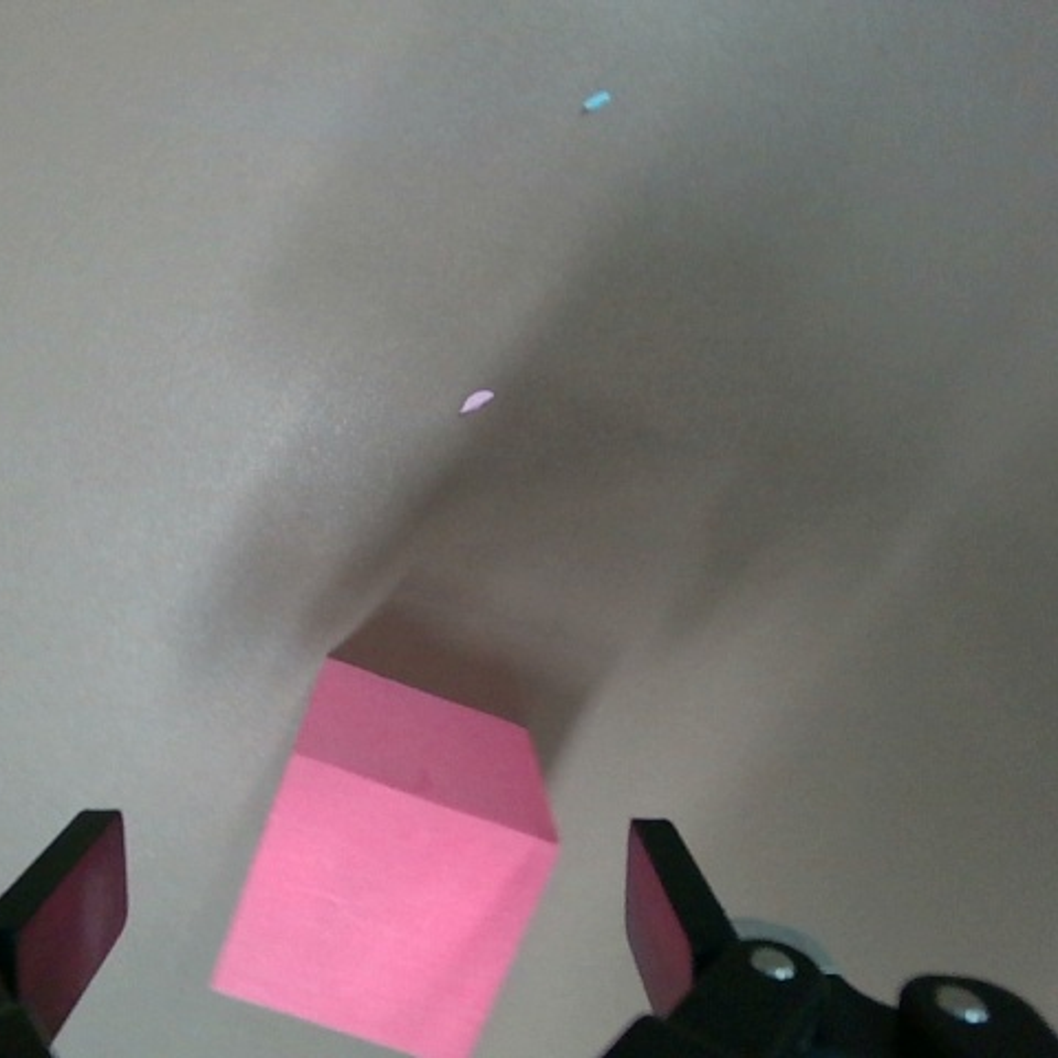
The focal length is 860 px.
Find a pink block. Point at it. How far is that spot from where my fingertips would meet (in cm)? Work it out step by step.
Where the fingertips would meet: pixel (376, 861), depth ≈ 16.4 cm
Pink block: pixel (406, 854), depth ≈ 17.8 cm
Ahead = object depth - fingertip depth = 17.8 - 16.4 = 1.4 cm
Right of the fingertips ≈ 0.5 cm
Down from the fingertips ≈ 0.4 cm
Straight-line distance = sqrt(ahead^2 + right^2 + down^2) = sqrt(1.4^2 + 0.5^2 + 0.4^2) = 1.5 cm
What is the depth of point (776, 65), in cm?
20.4
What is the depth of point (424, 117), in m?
0.206
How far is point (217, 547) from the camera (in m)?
0.227
